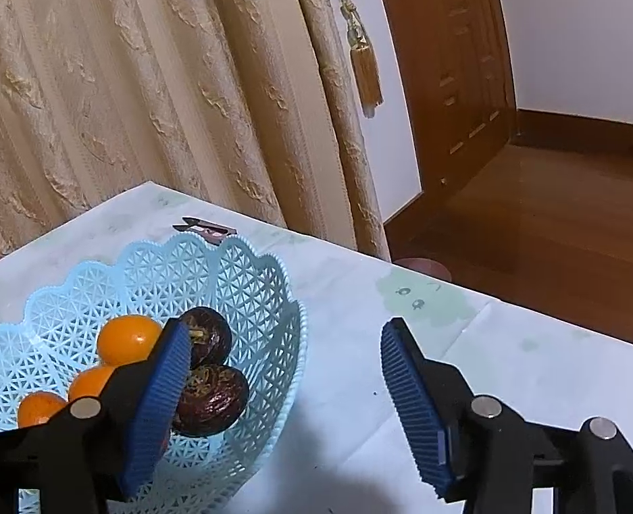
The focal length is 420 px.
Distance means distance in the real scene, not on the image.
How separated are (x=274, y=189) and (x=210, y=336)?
76.9 cm

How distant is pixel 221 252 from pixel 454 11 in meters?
1.712

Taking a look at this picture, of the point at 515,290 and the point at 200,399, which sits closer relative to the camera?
the point at 200,399

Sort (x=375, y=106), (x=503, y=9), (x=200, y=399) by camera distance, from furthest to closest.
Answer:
1. (x=503, y=9)
2. (x=375, y=106)
3. (x=200, y=399)

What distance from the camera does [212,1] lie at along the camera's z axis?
0.705 meters

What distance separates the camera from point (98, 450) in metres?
0.066

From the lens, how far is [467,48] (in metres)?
1.579

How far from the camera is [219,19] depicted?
723 mm

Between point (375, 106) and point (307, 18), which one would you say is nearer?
point (307, 18)

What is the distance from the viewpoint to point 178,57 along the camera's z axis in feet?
2.350

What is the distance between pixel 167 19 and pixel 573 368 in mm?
829

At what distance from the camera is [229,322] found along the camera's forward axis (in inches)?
8.96

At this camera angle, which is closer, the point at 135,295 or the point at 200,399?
the point at 200,399

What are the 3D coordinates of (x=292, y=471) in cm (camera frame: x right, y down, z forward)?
(-0.9, 9.3, 16.3)

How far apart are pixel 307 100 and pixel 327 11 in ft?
0.696

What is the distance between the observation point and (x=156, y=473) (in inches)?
6.67

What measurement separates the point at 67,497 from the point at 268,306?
15.8cm

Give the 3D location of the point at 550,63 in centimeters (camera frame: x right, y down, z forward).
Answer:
(125.3, -97.2, 174.8)

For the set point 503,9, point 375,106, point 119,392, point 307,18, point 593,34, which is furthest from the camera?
point 503,9

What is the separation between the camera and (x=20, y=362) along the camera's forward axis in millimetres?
211

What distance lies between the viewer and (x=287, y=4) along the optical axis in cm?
76.5

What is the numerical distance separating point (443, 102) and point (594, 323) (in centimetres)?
100.8

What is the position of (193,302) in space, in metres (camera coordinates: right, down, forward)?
(-0.075, 0.029, 0.247)
